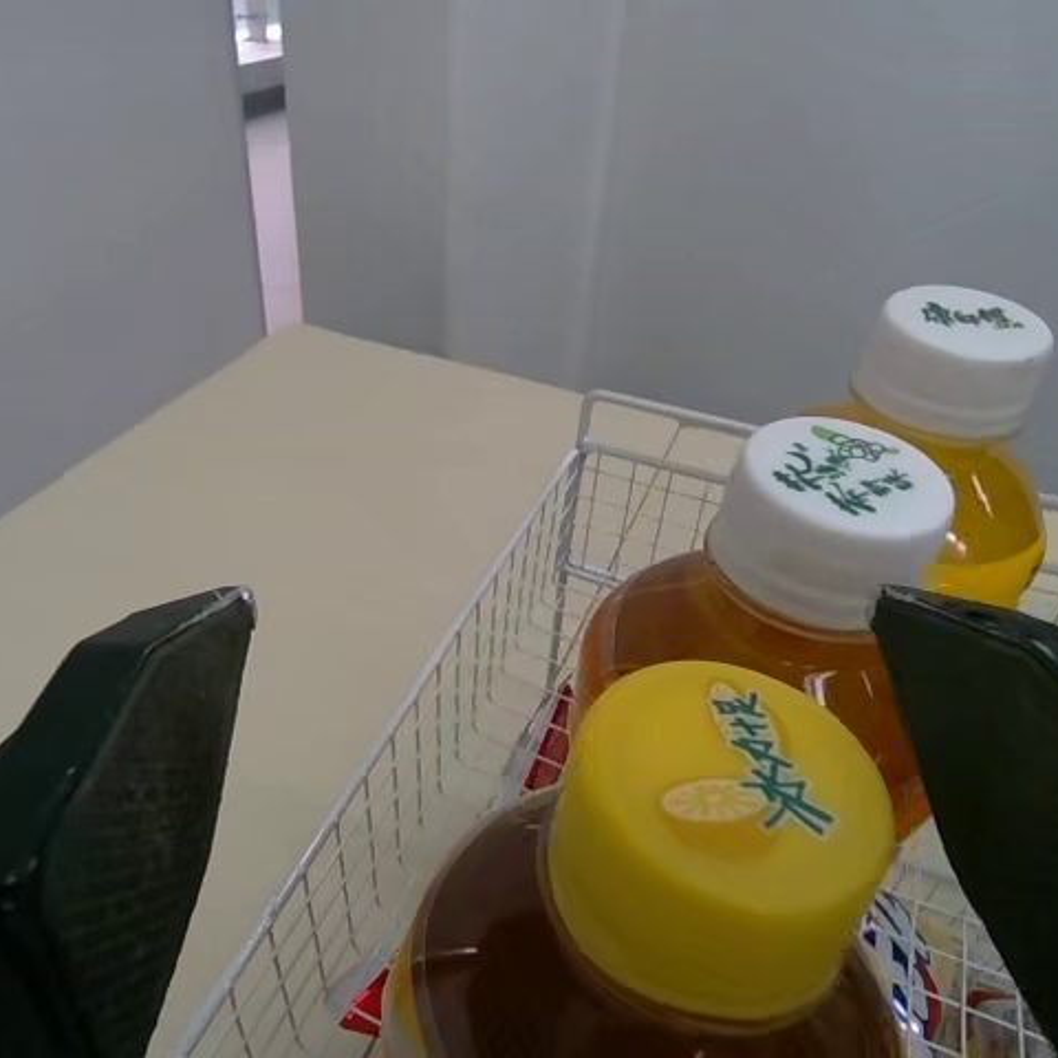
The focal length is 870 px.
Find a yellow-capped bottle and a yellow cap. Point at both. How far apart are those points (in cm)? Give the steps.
Yellow-capped bottle: at (666, 904), depth ≈ 7.0 cm
Yellow cap: at (719, 849), depth ≈ 7.0 cm
Difference in the image plane ≈ 0.6 cm
Depth difference = 7.0 − 7.0 = 0.0 cm
Distance = √(difference in the image plane² + depth difference²) = √(0.6² + 0.0²) = 0.6 cm
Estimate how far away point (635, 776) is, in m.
0.074
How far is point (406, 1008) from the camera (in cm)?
9.5
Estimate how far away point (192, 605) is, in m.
0.089
